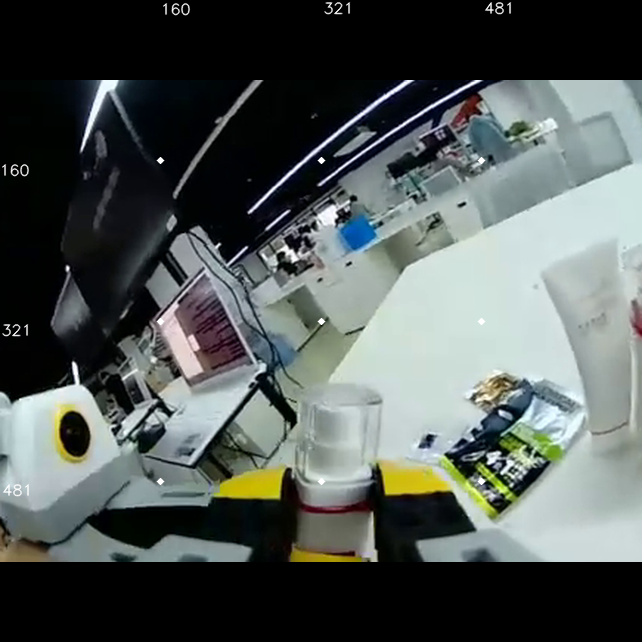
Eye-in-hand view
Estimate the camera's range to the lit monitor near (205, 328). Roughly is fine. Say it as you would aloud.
six hundred fifty-six millimetres
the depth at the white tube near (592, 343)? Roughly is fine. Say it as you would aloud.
one hundred forty-four millimetres
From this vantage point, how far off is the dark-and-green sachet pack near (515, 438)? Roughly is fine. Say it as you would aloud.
two hundred fifty-nine millimetres
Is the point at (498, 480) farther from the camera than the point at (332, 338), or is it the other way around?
the point at (332, 338)
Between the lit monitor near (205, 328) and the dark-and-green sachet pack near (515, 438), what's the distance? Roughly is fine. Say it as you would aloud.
six hundred fourteen millimetres
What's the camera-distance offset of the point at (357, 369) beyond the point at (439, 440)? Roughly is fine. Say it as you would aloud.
three hundred thirty-two millimetres
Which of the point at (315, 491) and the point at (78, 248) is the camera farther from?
the point at (78, 248)
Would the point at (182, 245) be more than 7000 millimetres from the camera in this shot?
no
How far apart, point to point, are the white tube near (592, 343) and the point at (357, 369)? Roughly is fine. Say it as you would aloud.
five hundred forty-seven millimetres
